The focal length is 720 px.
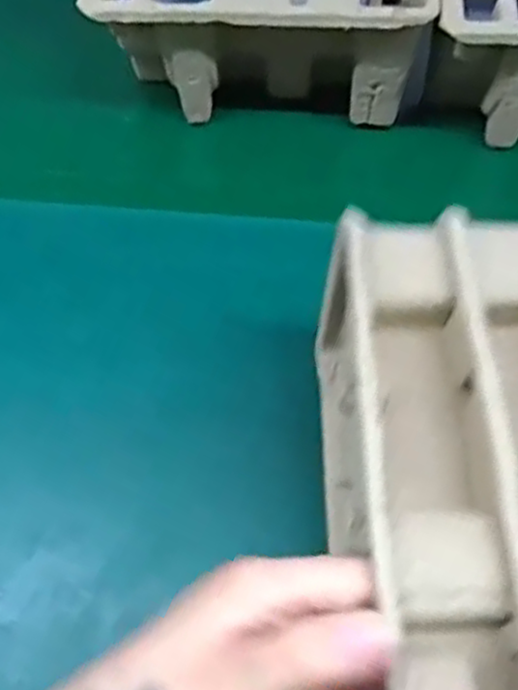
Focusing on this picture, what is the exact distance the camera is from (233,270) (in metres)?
0.512

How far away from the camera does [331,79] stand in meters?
0.548

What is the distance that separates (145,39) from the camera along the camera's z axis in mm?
502

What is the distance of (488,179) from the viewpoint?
0.559 meters

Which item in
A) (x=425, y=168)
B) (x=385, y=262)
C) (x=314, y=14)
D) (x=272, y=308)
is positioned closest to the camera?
(x=385, y=262)

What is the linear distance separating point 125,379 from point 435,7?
0.302m

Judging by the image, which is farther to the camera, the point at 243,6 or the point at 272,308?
the point at 272,308

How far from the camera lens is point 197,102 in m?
0.542

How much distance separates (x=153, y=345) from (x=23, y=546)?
0.507 feet

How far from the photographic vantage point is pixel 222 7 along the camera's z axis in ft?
1.504

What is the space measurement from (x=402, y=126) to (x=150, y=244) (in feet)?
0.719

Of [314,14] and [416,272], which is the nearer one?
[416,272]

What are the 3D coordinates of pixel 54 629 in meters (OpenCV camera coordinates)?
(-0.113, 0.157, 0.388)

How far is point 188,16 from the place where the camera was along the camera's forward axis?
46.3 centimetres

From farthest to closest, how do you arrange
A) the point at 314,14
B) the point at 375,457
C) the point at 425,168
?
the point at 425,168 > the point at 314,14 > the point at 375,457

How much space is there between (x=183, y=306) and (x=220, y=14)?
7.34 inches

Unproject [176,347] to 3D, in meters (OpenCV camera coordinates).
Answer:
(-0.057, 0.002, 0.490)

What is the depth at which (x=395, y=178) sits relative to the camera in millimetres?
592

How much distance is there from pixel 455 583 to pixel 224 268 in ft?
0.984

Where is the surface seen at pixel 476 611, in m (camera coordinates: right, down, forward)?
(0.080, 0.098, 0.266)

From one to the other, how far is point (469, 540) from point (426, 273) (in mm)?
117

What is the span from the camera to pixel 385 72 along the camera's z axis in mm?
504

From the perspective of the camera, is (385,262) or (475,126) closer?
(385,262)
